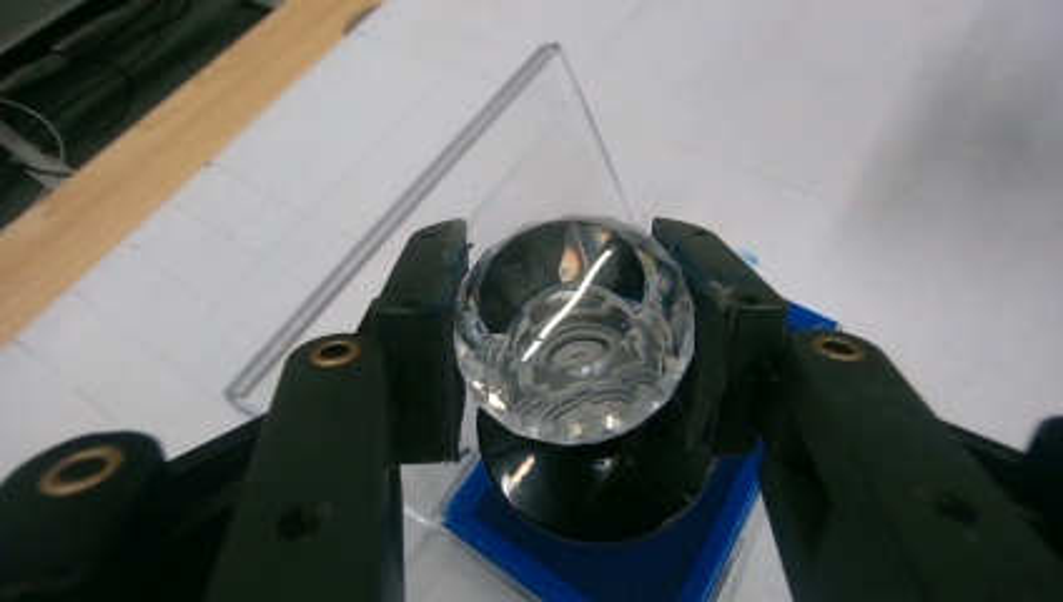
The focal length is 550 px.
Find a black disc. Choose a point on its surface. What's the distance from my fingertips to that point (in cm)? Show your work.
Where the fingertips would meet: at (556, 278), depth: about 10.8 cm
Black disc: at (602, 492), depth: about 9.7 cm
Ahead = object depth - fingertip depth = 9.7 - 10.8 = -1.1 cm
Right of the fingertips: about 0.8 cm
Down from the fingertips: about 3.9 cm
Distance = sqrt(ahead^2 + right^2 + down^2) = sqrt((-1.1)^2 + 0.8^2 + 3.9^2) = 4.1 cm
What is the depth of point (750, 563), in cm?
17.6
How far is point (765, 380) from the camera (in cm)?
8.3
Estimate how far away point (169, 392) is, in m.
0.23
